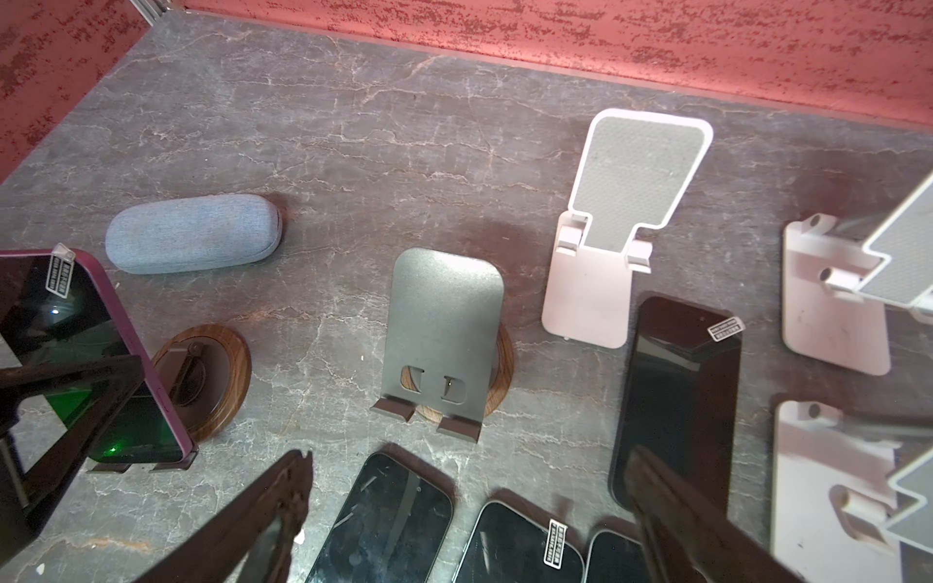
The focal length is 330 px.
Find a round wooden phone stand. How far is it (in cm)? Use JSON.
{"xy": [205, 363], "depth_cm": 27.2}
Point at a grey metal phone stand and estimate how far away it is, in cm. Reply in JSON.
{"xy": [445, 304], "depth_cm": 19.0}
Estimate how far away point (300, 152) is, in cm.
36.5
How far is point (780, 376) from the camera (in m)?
0.24
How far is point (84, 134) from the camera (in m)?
0.40
